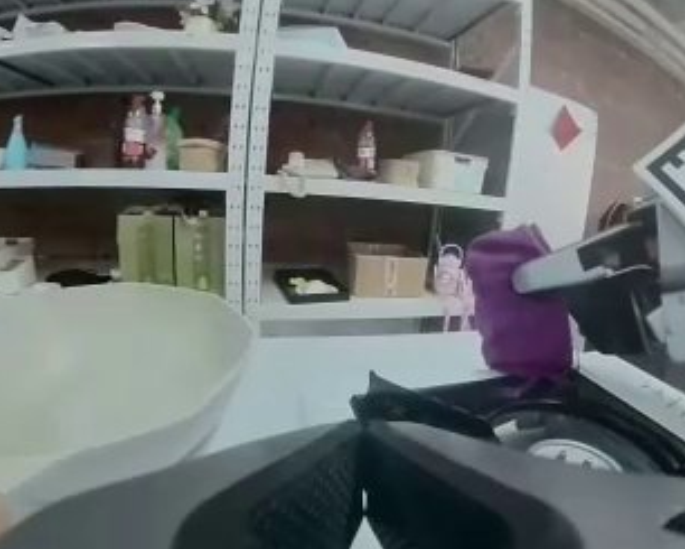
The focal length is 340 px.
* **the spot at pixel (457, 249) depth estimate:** 136.4 cm
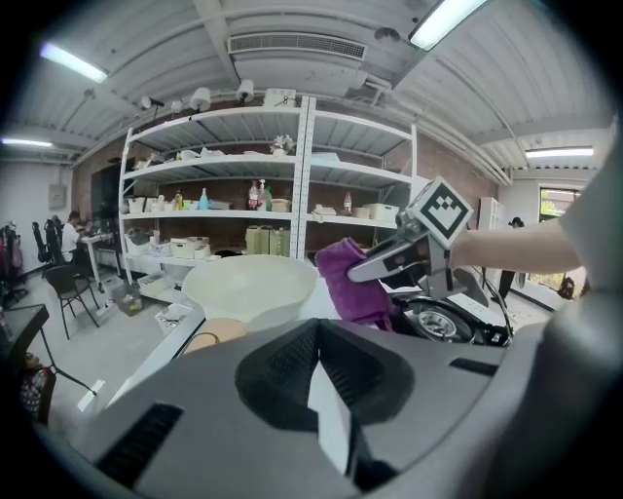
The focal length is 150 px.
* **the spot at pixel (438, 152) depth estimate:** 175.4 cm
